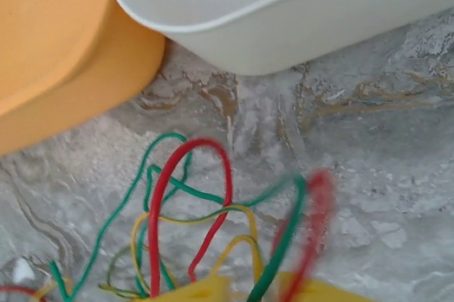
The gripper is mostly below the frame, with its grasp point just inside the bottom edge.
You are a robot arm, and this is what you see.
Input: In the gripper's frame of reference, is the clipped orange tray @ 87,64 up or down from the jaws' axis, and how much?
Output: 1.8 in up
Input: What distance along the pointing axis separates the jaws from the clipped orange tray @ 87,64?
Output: approximately 3.8 in
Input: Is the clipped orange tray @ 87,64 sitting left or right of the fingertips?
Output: left
